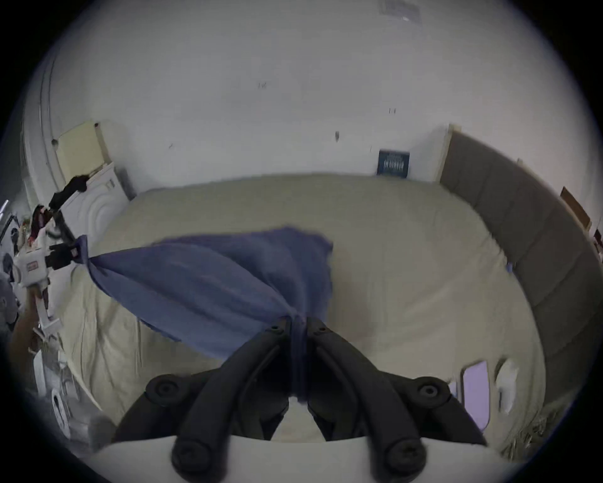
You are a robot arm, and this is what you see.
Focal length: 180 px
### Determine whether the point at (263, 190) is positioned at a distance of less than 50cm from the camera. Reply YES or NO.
NO

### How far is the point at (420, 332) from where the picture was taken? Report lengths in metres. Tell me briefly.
In this image, the depth of the point at (420, 332) is roughly 0.266m.

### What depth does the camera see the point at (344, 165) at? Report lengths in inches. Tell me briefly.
In this image, the depth of the point at (344, 165) is roughly 33.5in.

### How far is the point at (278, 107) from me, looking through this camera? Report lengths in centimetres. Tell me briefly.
Relative to the camera, the point at (278, 107) sits at a depth of 67.8cm.

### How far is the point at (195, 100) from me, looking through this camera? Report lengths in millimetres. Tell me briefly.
The z-distance from the camera to the point at (195, 100) is 629mm.

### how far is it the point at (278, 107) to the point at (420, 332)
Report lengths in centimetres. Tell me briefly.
The point at (278, 107) and the point at (420, 332) sit about 96.5cm from each other.

